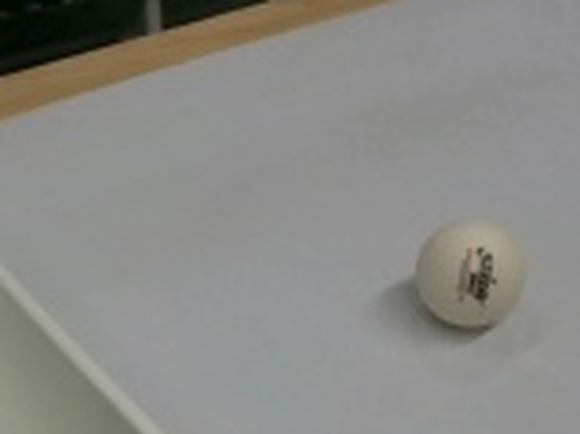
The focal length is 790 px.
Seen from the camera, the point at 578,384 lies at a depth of 11.1 inches.
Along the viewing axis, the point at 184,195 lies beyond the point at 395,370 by 3.7 inches.
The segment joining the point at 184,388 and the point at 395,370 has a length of 3.0 inches.
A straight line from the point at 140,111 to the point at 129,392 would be 8.5 inches long.
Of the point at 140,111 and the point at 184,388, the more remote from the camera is the point at 140,111.
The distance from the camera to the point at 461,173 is 15.8 inches.
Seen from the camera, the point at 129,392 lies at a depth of 10.6 inches.
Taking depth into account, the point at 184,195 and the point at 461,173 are 5.4 inches apart.
